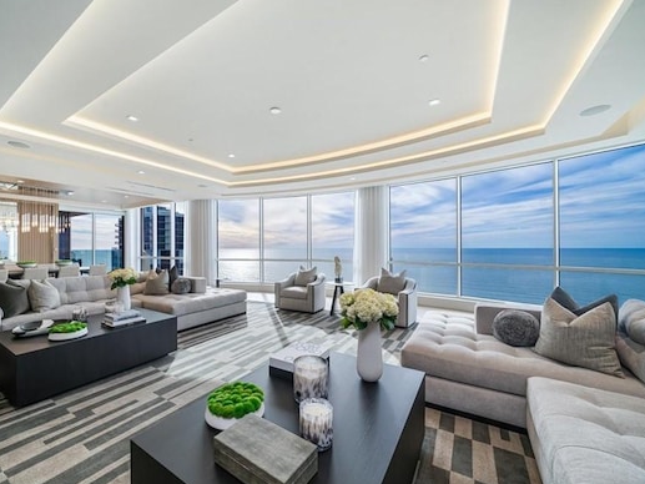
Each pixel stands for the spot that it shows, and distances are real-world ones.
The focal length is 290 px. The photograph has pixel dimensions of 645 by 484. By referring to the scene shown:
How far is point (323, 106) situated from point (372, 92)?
58 cm

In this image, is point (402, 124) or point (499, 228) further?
point (499, 228)

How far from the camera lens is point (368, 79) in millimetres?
2826

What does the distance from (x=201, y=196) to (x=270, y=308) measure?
392cm

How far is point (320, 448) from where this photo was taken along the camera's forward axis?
1203 mm

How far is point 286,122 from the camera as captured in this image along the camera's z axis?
3.75 m

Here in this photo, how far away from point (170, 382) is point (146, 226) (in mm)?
9140

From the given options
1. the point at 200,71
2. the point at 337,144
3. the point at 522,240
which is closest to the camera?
the point at 200,71

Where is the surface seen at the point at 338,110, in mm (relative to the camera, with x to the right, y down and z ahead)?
(159, -1559, 3465)

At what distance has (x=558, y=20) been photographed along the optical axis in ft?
6.65

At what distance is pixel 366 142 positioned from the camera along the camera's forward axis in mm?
4604

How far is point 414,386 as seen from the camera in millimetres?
1854

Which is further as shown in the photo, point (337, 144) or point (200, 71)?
point (337, 144)

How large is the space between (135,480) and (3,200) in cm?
944

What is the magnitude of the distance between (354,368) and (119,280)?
9.75 ft

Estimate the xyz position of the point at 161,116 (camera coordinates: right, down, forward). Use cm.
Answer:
(-201, -154, 336)

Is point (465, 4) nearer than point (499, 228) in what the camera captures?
Yes

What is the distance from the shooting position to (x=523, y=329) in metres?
2.68

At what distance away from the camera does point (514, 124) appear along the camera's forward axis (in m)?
3.75

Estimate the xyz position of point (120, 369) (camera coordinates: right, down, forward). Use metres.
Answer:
(-2.12, 1.33, 2.75)

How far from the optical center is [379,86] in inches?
117

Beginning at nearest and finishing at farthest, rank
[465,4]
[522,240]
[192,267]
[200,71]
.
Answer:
[465,4] < [200,71] < [522,240] < [192,267]

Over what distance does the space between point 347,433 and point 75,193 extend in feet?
29.3
